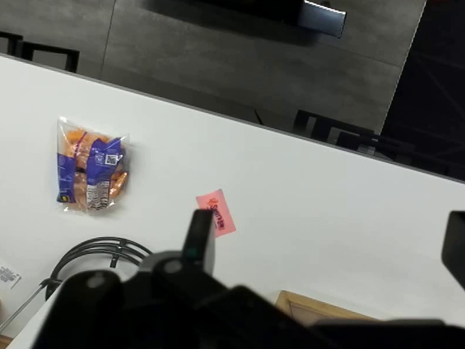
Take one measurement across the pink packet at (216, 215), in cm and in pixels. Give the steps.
Real span ≈ 6.0 cm
Endpoints: (209, 194), (223, 234)
Span in the image = √((223 - 209)² + (234 - 194)²) = 42 px
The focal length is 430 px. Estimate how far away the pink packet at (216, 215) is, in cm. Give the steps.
Distance from the camera = focal length × real span / span in the image = 430 × 6.0 / 42 = 61.4 cm
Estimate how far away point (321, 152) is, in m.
0.560
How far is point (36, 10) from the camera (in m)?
1.336
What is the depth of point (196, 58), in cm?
134.8
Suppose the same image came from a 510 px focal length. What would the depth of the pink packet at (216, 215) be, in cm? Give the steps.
Distance from the camera = focal length × real span / span in the image = 510 × 6.0 / 42 = 72.9 cm
